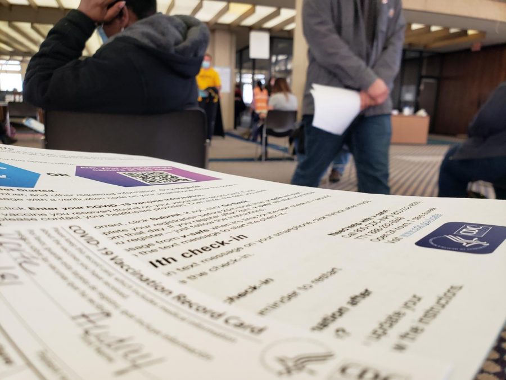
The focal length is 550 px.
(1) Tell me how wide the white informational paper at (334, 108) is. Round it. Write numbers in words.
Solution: twenty-three centimetres
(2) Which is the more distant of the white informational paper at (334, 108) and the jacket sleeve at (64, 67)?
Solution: the white informational paper
